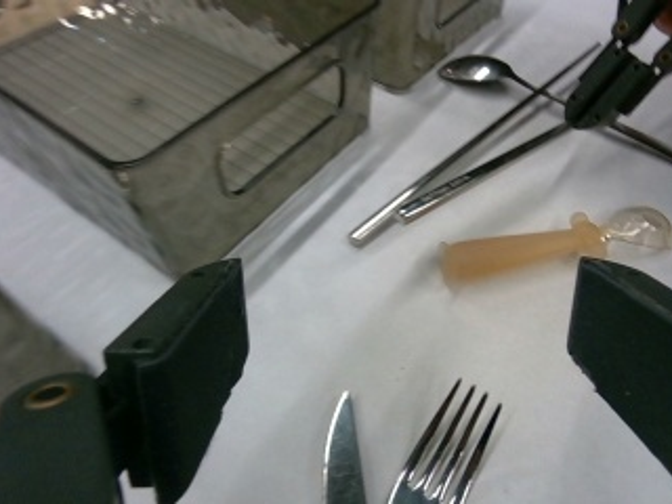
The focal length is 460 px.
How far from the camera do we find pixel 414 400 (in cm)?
18.2

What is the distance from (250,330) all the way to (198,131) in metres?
0.086

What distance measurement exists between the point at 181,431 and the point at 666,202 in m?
0.275

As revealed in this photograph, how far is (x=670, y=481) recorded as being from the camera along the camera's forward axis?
159 mm

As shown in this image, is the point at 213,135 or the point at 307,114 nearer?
the point at 213,135

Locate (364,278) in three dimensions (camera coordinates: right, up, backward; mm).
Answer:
(14, -12, -216)

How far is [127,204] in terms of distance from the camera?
0.574 ft

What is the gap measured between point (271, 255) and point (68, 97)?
0.601 feet

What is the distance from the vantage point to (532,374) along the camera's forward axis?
0.186 meters

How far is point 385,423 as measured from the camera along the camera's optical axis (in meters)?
0.177

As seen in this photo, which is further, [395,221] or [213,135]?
[395,221]

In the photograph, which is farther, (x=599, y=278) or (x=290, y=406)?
(x=290, y=406)

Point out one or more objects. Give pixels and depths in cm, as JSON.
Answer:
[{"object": "fork", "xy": [448, 442], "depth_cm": 17.1}]

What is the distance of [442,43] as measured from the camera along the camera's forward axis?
305mm

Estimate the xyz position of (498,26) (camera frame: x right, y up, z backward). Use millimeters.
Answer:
(129, 179, -350)

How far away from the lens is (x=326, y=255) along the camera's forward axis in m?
0.225

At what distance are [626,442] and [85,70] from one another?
0.374 meters

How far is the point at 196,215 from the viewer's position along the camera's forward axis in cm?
19.2
